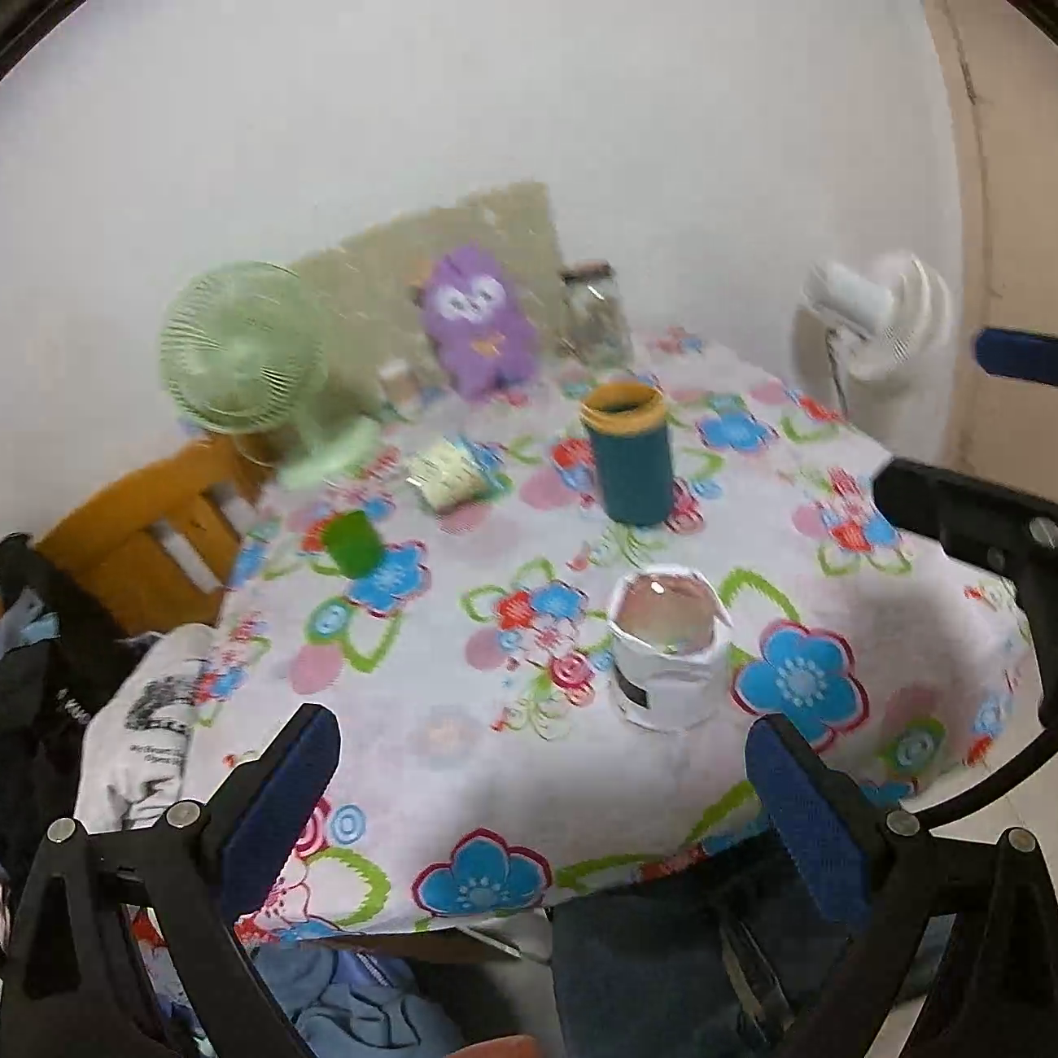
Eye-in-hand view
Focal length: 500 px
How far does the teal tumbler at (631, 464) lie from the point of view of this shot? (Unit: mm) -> Approx. 357 mm.
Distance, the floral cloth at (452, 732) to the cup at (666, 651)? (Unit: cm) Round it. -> Approx. 16 cm.
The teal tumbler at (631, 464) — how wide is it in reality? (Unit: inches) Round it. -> Approx. 2 in.
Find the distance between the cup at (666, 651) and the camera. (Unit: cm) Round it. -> Approx. 23 cm.
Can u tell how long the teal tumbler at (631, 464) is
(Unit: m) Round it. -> Approx. 0.12 m.
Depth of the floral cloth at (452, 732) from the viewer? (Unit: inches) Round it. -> Approx. 12 in.
